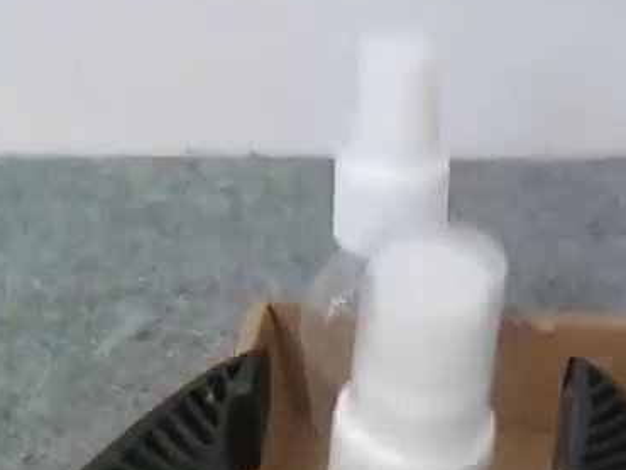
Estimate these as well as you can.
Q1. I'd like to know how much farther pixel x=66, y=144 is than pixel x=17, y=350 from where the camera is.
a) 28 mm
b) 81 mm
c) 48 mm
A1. b) 81 mm

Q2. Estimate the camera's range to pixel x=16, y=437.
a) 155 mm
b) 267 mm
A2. b) 267 mm

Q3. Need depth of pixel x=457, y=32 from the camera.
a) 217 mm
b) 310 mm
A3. b) 310 mm

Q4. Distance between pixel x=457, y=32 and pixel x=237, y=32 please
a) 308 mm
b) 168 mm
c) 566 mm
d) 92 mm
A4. d) 92 mm

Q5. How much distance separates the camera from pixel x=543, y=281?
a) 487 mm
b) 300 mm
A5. b) 300 mm

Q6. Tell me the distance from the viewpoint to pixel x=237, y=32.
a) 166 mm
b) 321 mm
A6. b) 321 mm

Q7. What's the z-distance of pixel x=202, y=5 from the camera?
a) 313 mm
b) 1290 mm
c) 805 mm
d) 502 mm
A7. a) 313 mm

